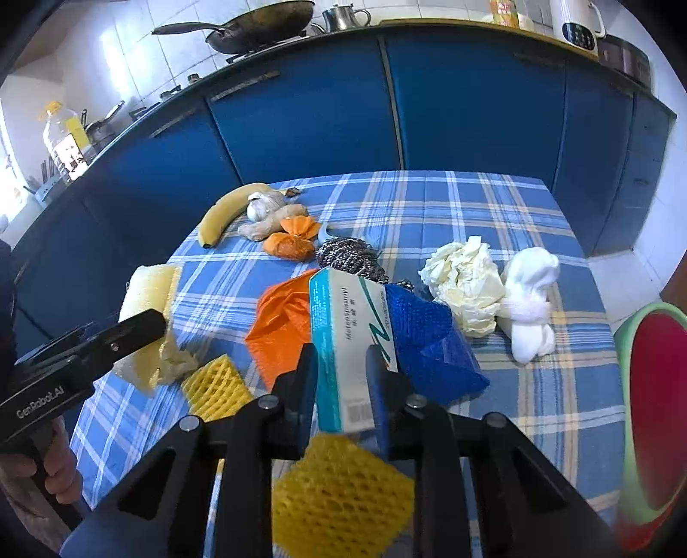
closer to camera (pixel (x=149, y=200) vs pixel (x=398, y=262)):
Pixel (x=398, y=262).
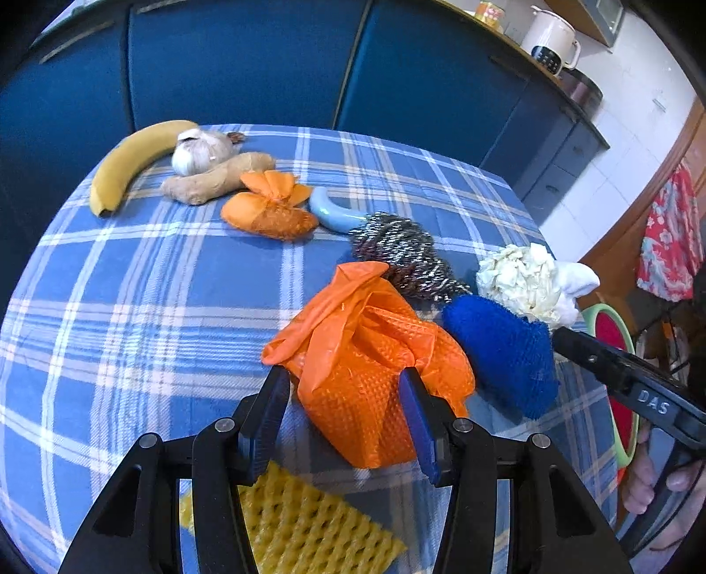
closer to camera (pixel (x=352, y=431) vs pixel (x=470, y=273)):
Pixel (x=352, y=431).
